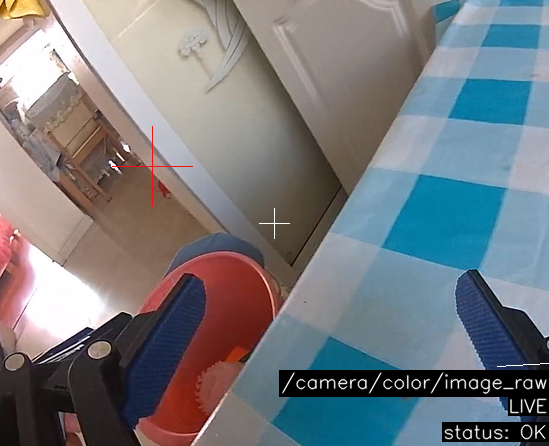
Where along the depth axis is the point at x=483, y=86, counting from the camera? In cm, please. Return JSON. {"result_cm": 21.2}
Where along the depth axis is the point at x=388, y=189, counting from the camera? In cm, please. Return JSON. {"result_cm": 20.3}
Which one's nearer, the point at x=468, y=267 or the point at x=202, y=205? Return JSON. {"result": "point at x=468, y=267"}
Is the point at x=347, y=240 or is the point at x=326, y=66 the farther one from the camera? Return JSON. {"result": "point at x=326, y=66"}
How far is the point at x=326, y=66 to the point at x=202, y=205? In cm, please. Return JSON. {"result_cm": 37.2}
